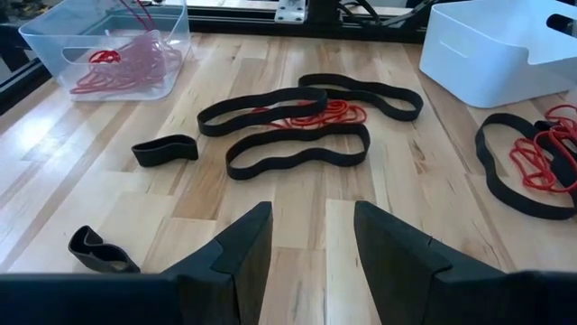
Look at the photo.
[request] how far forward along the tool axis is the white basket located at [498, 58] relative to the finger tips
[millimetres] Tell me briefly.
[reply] Looks like 232 millimeters.
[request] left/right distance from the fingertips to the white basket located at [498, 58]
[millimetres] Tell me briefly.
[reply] 210 millimeters to the right, more or less.
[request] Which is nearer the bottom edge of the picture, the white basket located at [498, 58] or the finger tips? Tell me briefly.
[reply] The finger tips are closer to the bottom edge than the white basket located at [498, 58].
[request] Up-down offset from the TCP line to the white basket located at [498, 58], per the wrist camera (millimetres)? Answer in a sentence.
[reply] Move 57 millimeters up.
